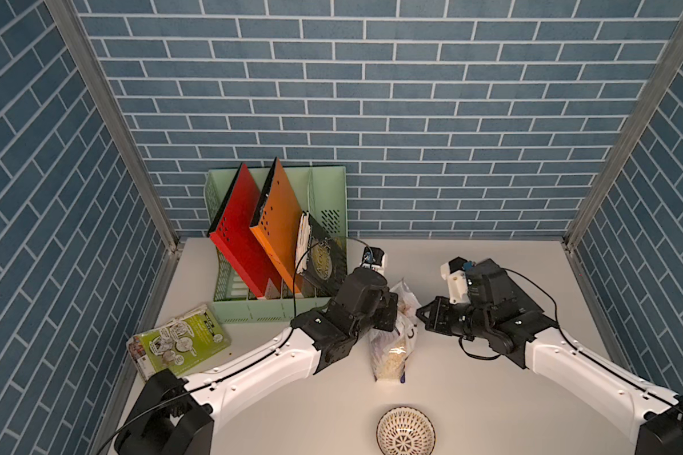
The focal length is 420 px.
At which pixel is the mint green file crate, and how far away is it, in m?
(319, 192), 1.056 m
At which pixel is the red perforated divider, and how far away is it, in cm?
(230, 227), 86.5 cm
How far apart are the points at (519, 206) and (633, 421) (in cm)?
81.6
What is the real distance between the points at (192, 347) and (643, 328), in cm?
104.9
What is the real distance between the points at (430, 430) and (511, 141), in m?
0.698
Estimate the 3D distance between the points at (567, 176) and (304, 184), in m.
0.688
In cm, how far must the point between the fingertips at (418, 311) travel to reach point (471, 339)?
14.3
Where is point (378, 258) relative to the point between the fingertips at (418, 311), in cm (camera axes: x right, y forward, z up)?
-8.8, -13.3, 10.4
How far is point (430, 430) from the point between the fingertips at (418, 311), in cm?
23.4
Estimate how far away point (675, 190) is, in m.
0.877
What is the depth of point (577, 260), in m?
1.257
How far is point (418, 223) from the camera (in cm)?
123.4
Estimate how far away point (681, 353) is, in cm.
86.3
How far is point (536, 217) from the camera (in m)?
1.223
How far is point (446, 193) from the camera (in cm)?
114.2
